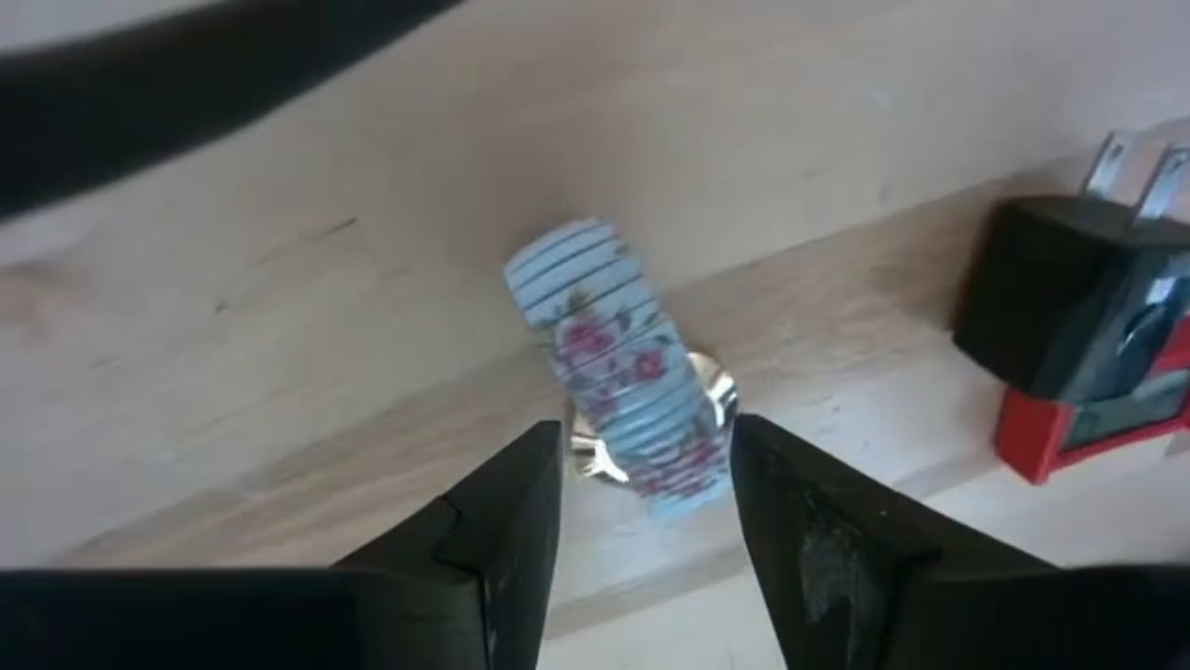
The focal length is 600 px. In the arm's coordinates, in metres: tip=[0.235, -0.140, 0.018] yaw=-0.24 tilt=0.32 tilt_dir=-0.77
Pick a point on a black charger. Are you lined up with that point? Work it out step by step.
Black charger: at (1075, 298)
Spot straight below the gripper: (636, 414)
Gap right in the picture ≈ 0.094 m
Gap up in the picture ≈ 0.016 m
Picture right, in the arm's axes = (cos(yaw), sin(yaw)) = (cos(-0.24), sin(-0.24)) = (0.971, -0.238)
Picture up, in the arm's axes = (-sin(yaw), cos(yaw)) = (0.238, 0.971)
Move = gap right × picture right + gap up × picture up = 0.094 × (0.971, -0.238) + 0.016 × (0.238, 0.971) = (0.095, -0.007) m
Goal = tip + move = (0.235, -0.140) + (0.095, -0.007) = (0.330, -0.147) m
Length of the move = √(0.095² + (-0.007)²) = 0.095 m
Lined up (within 0.02 m)? 0.095 ≥ 0.02, so no
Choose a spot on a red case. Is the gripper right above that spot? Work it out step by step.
Red case: at (1034, 419)
Spot straight below the gripper: (636, 414)
Gap right in the picture ≈ 0.125 m
Gap up in the picture ≈ -0.035 m
Picture right, in the arm's axes = (cos(yaw), sin(yaw)) = (cos(-0.24), sin(-0.24)) = (0.971, -0.238)
Picture up, in the arm's axes = (-sin(yaw), cos(yaw)) = (0.238, 0.971)
Move = gap right × picture right + gap up × picture up = 0.125 × (0.971, -0.238) + (-0.035) × (0.238, 0.971) = (0.113, -0.064) m
Goal = tip + move = (0.235, -0.140) + (0.113, -0.064) = (0.348, -0.204) m
Length of the move = √(0.113² + (-0.064)²) = 0.130 m
Lined up (within 0.02 m)? 0.130 ≥ 0.02, so no
